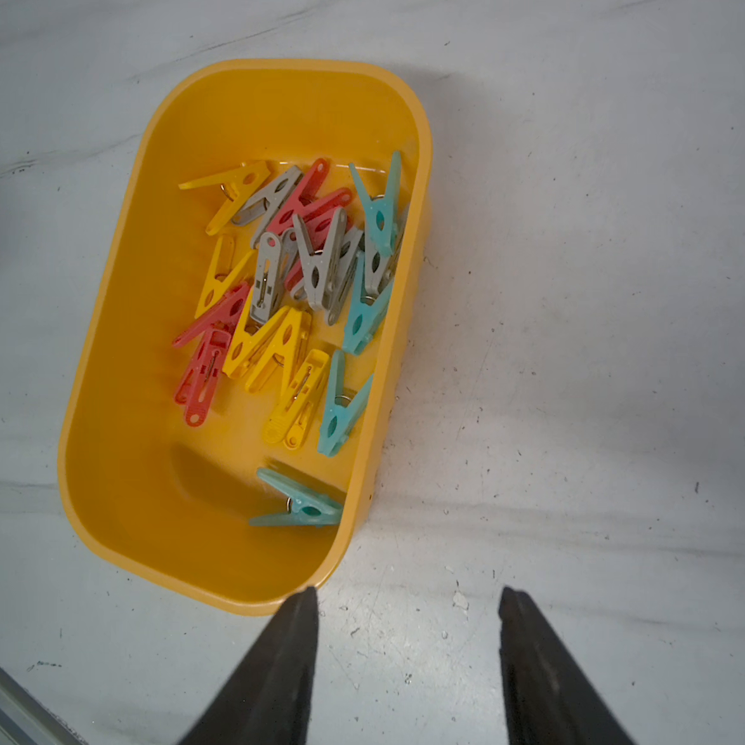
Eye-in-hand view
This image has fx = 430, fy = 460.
Input: How far laterally do the gripper fingers have to travel to be aligned with the teal clothespin near column 311, row 508? No need to be exact.
Output: Left by 6 centimetres
Input: How far in front of the tool tip does the teal clothespin near column 311, row 508 sit along the gripper's axis, ignoring sideways offset? No need to be exact.
Output: 12 centimetres
